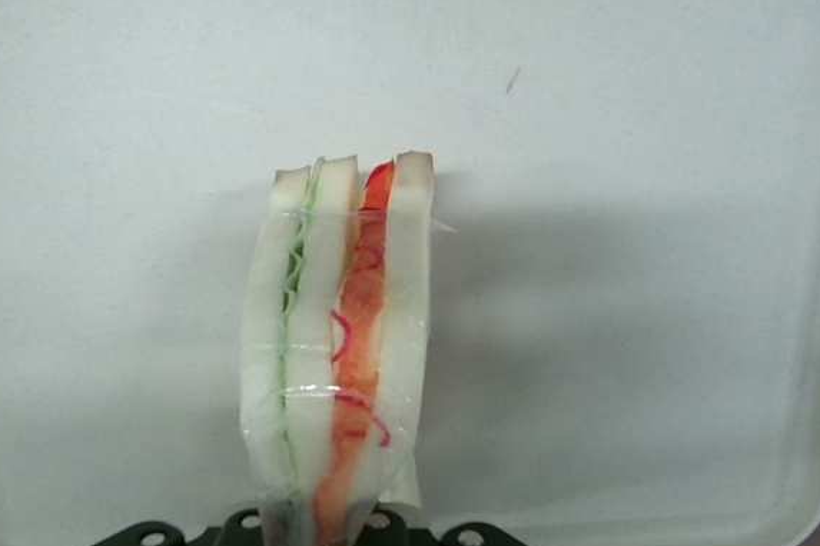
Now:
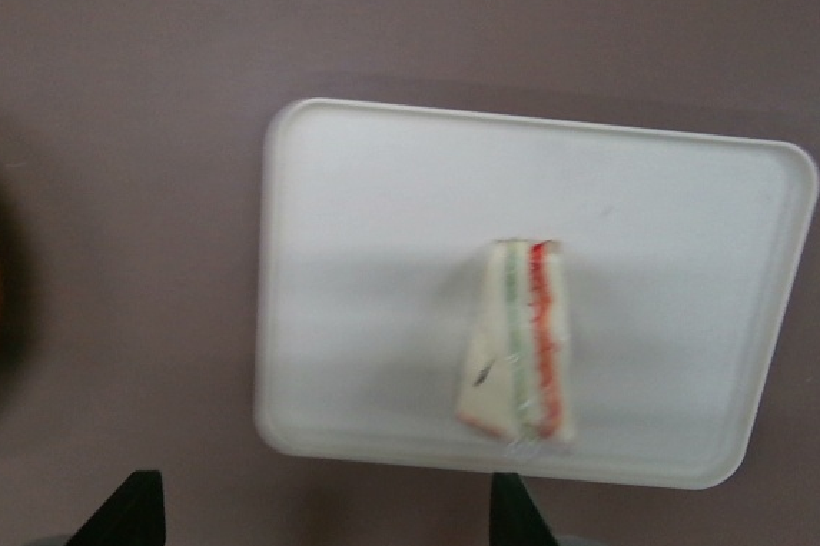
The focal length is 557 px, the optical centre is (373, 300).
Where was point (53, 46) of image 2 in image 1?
out of view
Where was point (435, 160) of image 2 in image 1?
[154, 31]
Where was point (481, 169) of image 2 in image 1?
[248, 35]
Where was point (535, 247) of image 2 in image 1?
[375, 174]
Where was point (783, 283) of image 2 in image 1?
out of view
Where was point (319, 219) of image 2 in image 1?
out of view
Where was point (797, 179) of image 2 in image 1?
out of view
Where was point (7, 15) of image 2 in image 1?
out of view
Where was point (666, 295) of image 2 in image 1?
[650, 230]
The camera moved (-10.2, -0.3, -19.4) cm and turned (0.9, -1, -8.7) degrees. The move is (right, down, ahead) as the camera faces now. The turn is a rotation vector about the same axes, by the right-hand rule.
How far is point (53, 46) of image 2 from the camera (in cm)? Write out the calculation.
In image 1: out of view, so can't triangulate
Depth ≈ 37.9 cm
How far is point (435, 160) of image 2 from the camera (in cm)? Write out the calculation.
In image 1: (154, 31)
Lens distortion: small
Without the rotation = (154, 31) rotated by (-0.9, 1, 8.7) degrees = (209, 14)
Shift in x = 209 - 435 = -226 px
Pixels from centre = 209 - 373 = -164 px
Depth = (focal length * move right - pixels from centre * move ahead) / shift = (557 * (-10.2) - (-164) * (-19.4)) / (-226) = (-5681.4 - 3181.6) / (-226) = -8863 / (-226) = 39.2 cm
